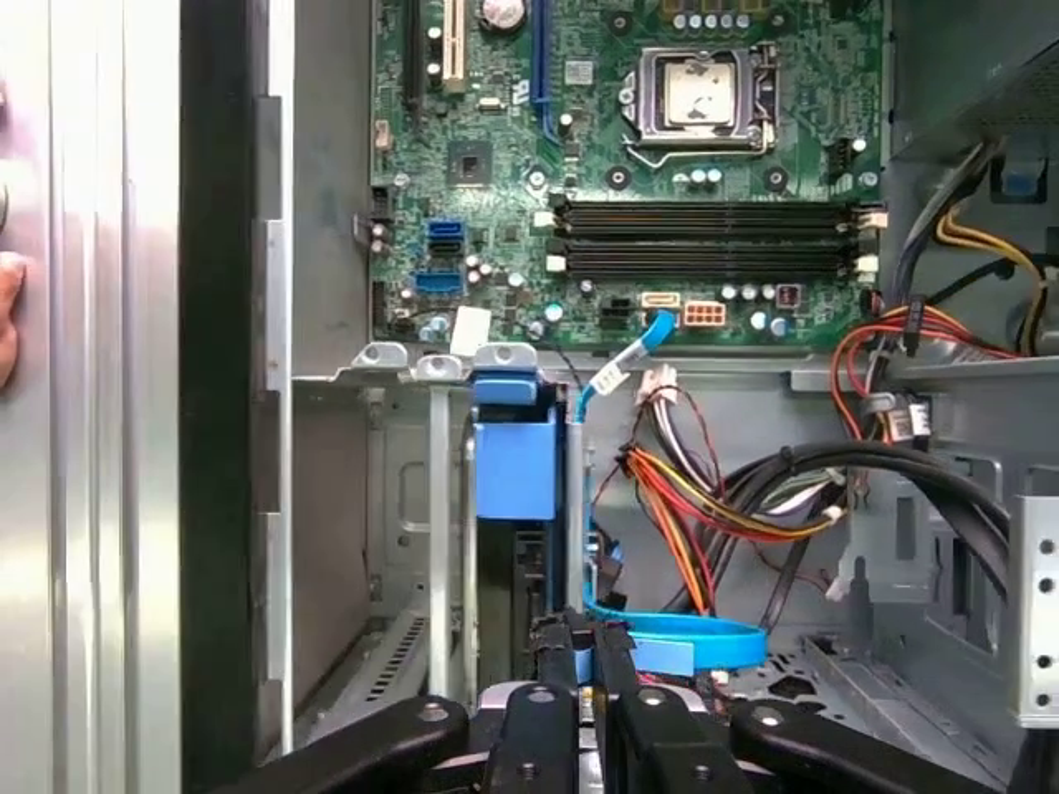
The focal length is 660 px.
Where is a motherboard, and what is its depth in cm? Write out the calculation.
Position in the image: (593, 166)
Opposite edges: (373, 175), (879, 175)
Apparent size = 879 − 373 = 506 px
Real size ≈ 24.2 cm
Distance = focal length × real size ÷ apparent size = 660 × 24.2 ÷ 506 = 31.6 cm
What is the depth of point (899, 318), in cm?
27.8
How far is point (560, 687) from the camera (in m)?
0.12
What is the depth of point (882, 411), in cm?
28.2
